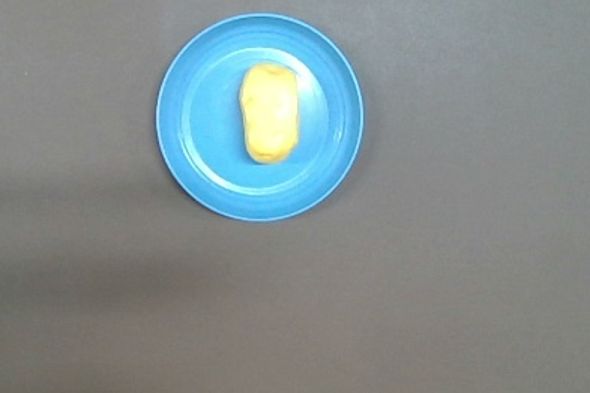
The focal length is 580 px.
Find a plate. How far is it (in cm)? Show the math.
Pixel: (200, 126)
Edge pixels: (259, 14), (259, 221)
Size in pixels = 221 − 14 = 207 px
Physical size ≈ 20.0 cm
Depth = focal length × physical size / size in pixels = 580 × 20.0 / 207 = 56.0 cm
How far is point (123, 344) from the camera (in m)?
0.623
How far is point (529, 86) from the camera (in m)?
0.561
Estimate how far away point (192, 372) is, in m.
0.626
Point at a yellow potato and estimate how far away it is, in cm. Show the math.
Pixel: (270, 89)
Edge pixels: (269, 63), (269, 162)
Size in pixels = 162 − 63 = 99 px
Physical size ≈ 9.2 cm
Depth = focal length × physical size / size in pixels = 580 × 9.2 / 99 = 53.9 cm
